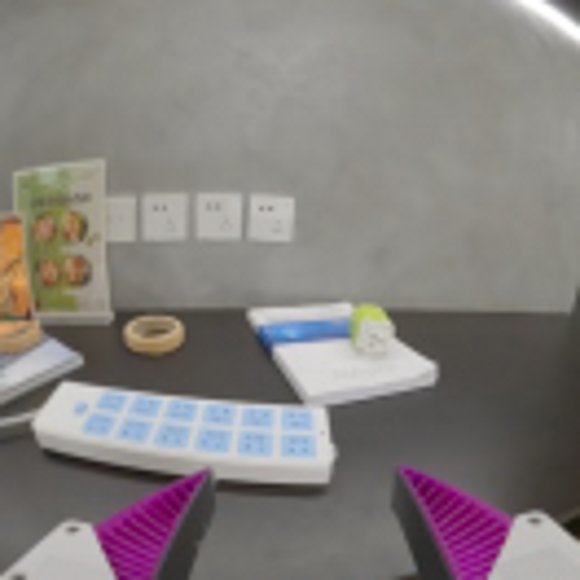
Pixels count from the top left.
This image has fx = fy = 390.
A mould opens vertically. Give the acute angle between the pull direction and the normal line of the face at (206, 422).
About 2 deg
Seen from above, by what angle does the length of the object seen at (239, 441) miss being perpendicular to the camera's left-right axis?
About 89 deg
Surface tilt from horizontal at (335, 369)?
About 1 deg
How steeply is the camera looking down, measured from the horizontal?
About 18 deg
